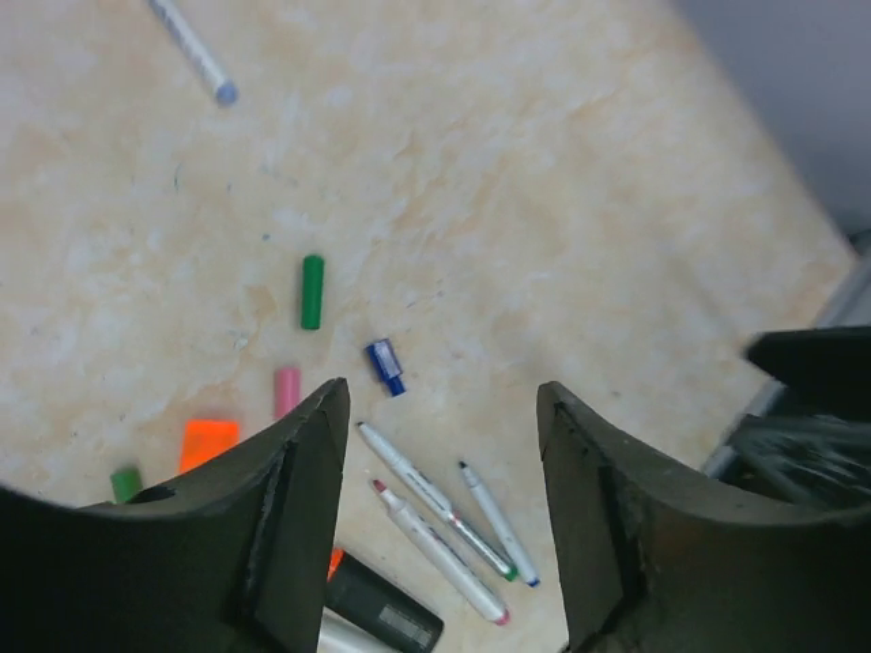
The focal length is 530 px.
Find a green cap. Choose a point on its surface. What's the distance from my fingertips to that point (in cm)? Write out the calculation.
Where the fingertips would meet: pixel (445, 395), depth ≈ 14.9 cm
Green cap: pixel (310, 291), depth ≈ 30.0 cm
Forward = object depth - fingertip depth = 30.0 - 14.9 = 15.1 cm
Right of the fingertips ≈ -7.5 cm
Down from the fingertips ≈ -3.9 cm
Straight-line distance = sqrt(forward^2 + right^2 + down^2) = sqrt(15.1^2 + (-7.5)^2 + (-3.9)^2) = 17.3 cm
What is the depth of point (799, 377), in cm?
20.5
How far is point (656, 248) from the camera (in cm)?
40.0
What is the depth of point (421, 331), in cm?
32.8
